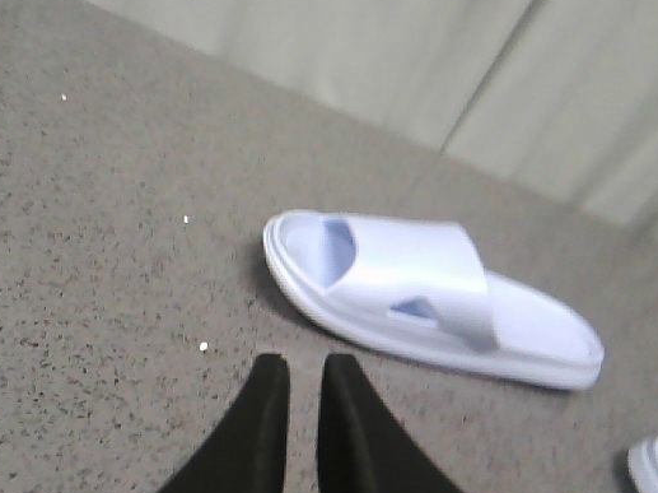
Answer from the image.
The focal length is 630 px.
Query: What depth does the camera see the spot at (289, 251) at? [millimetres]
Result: Roughly 344 mm from the viewpoint.
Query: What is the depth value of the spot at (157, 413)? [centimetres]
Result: Maybe 26.2 cm.
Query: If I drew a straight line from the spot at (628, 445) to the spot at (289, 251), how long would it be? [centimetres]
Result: About 24.6 cm apart.
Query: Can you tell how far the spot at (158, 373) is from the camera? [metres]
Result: I'd say 0.278 m.
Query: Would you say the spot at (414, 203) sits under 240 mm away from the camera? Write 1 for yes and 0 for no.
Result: 0
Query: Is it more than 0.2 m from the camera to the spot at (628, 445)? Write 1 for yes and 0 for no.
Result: 1
